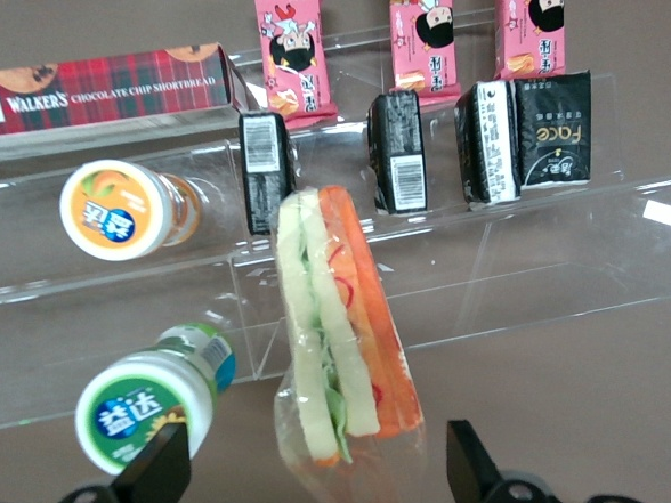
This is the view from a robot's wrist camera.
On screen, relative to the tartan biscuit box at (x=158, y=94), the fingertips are lower.
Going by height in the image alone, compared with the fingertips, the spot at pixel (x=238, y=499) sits lower.
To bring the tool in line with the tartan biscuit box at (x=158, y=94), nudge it left.
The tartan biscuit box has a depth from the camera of 28.5 cm.
